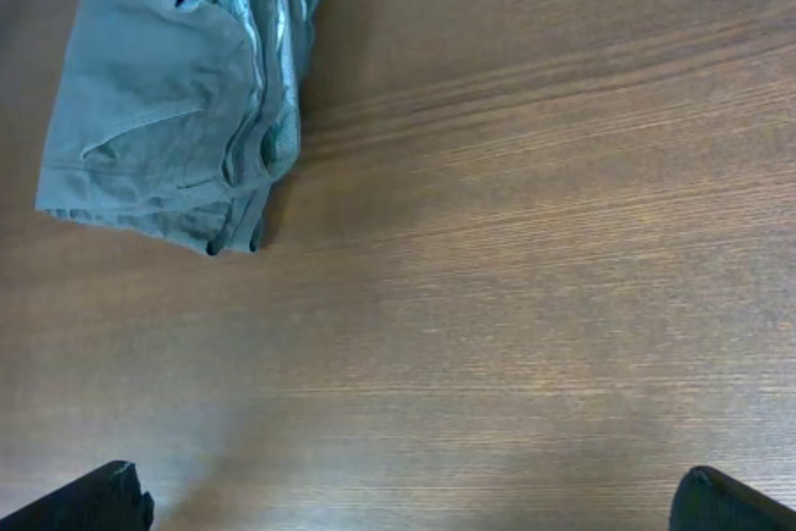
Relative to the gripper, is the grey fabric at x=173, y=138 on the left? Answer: Yep.
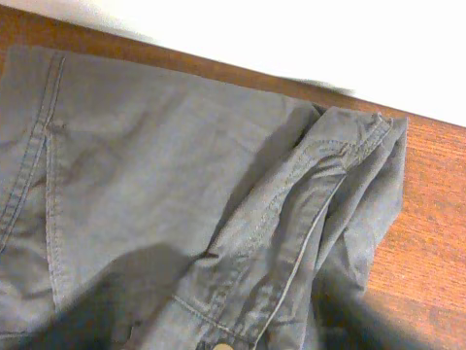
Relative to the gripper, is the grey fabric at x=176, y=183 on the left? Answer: Yep.
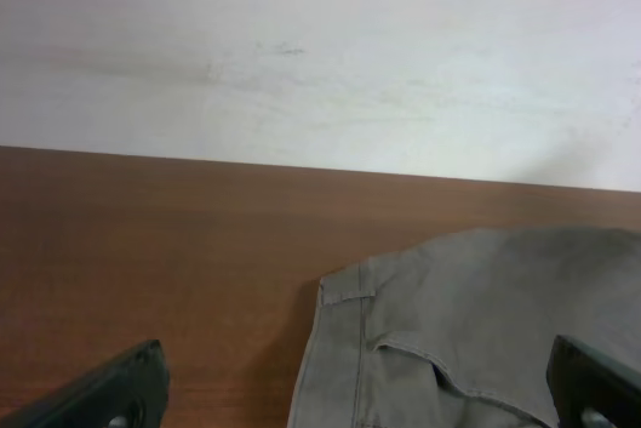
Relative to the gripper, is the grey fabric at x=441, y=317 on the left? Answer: Nope.
